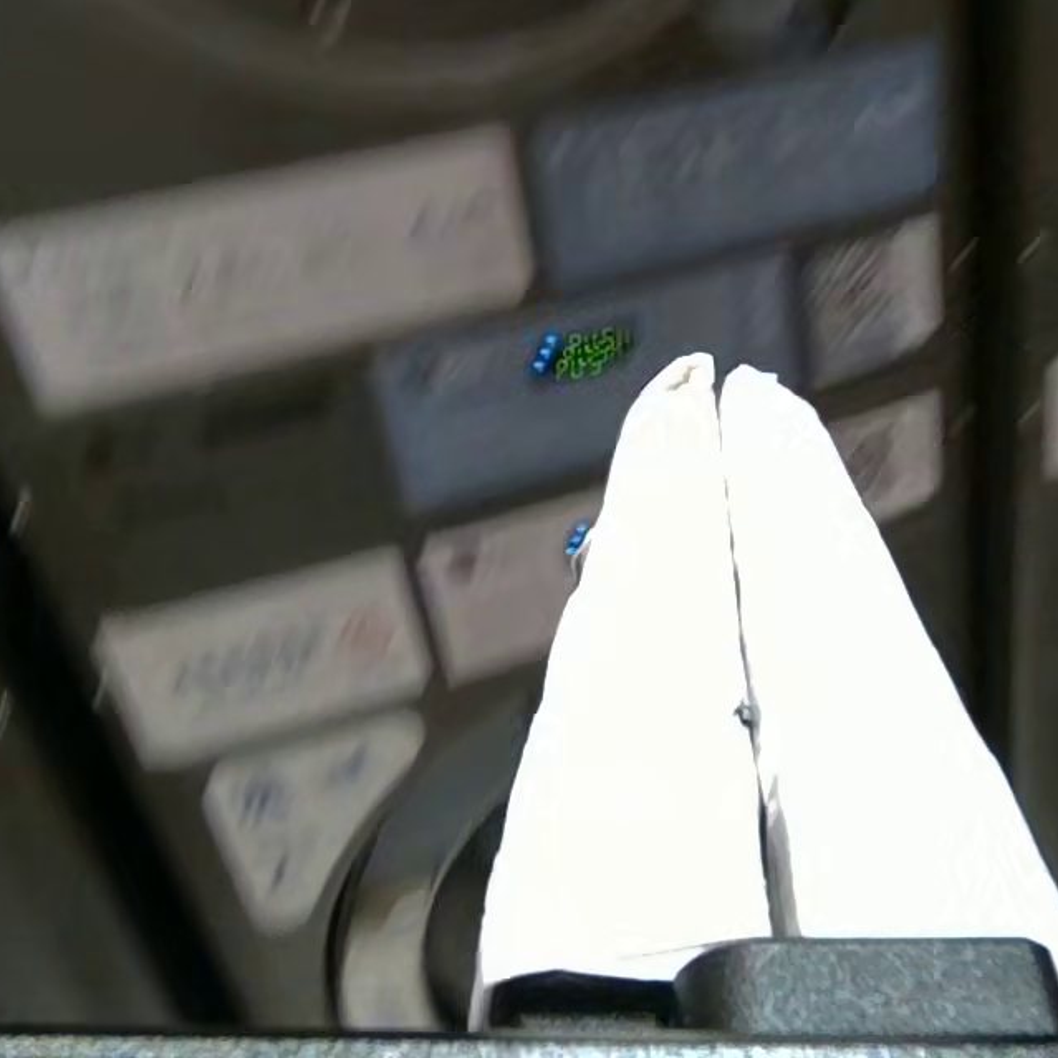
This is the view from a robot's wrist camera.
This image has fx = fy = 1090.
What's the camera depth reading for the blue label at column 692, row 174? Tell me briefly.
Answer:
About 67.0 cm from the camera.
What's the camera depth reading for the drying-instruction label at column 288, row 649? Tell me briefly.
Answer:
About 70.7 cm from the camera.
Quick check: width of the blue label at column 692, row 174? Tell me briefly.
Answer:
About 9.7 cm, judging by the image.
Along whichever side is longest, how long is the drying-instruction label at column 288, row 649? Tell me briefly.
Answer:
Roughly 19.5 cm at its longest.
